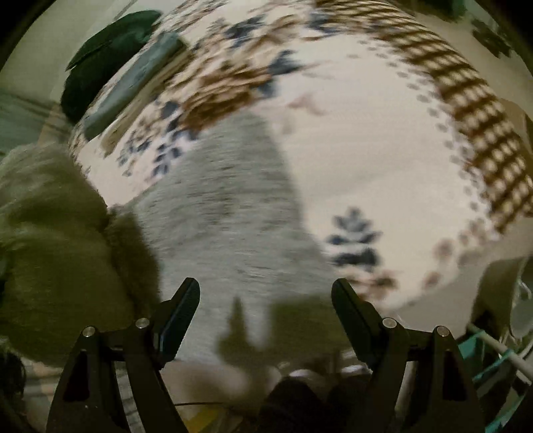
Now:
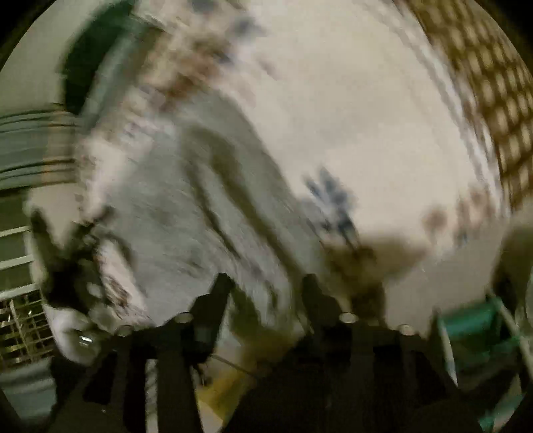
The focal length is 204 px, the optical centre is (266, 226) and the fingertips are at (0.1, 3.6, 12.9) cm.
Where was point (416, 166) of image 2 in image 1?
[428, 204]
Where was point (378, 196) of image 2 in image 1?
[397, 229]
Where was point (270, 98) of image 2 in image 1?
[305, 136]
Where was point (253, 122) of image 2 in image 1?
[285, 156]
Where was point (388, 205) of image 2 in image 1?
[406, 237]
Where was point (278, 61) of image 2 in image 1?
[316, 101]
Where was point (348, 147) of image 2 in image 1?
[373, 187]
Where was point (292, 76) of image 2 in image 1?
[328, 118]
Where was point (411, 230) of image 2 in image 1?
[424, 259]
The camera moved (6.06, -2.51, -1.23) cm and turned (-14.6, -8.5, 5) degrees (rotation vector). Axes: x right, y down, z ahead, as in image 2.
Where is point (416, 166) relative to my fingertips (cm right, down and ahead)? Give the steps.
Match in image 1: (428, 204)
Lens distortion: too large to triangulate
Depth by eye ≈ 14.4 cm
Right of the camera ≈ 13.7 cm
Down from the camera ≈ -5.5 cm
From the fingertips = (right, down, depth) − fingertips = (13.7, -5.5, 14.4) − (0.1, 3.6, 12.9) = (13.6, -9.1, 1.5) cm
Would the fingertips close on that exact spot? no
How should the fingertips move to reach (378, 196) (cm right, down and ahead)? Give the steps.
Match in image 1: (397, 229)
Lens distortion: too large to triangulate
Depth by eye ≈ 17.1 cm
Right of the camera ≈ 10.6 cm
Down from the camera ≈ -2.9 cm
From the fingertips = (right, down, depth) − fingertips = (10.6, -2.9, 17.1) − (0.1, 3.6, 12.9) = (10.5, -6.5, 4.2) cm
Would the fingertips close on that exact spot? no
